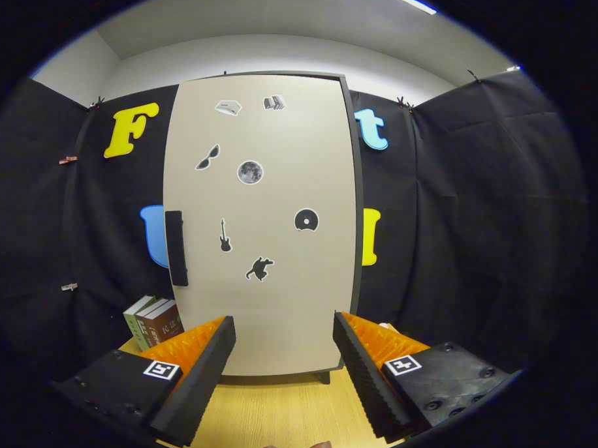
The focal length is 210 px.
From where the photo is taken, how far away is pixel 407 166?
414mm

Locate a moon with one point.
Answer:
[250, 172]

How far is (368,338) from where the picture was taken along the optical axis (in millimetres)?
95

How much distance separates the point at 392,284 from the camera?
431mm

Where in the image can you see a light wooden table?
[277, 409]

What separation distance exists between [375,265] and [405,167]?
0.820ft

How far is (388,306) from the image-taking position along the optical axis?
1.427 feet

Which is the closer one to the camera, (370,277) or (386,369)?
(386,369)

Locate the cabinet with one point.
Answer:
[277, 220]

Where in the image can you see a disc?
[307, 220]

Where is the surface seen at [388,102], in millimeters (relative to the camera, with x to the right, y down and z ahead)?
(219, -329, 397)

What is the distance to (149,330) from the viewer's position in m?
0.179

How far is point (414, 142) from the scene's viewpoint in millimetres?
412

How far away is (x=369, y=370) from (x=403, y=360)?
15 mm

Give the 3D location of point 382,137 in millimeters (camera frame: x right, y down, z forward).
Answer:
(180, -210, 399)

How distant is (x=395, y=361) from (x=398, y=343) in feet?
0.082

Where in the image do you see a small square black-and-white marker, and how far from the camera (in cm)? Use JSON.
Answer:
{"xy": [162, 370], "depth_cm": 5.0}

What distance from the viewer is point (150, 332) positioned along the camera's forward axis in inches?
7.08

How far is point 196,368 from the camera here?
0.064 metres

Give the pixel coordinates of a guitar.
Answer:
[223,238]

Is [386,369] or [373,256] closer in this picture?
[386,369]
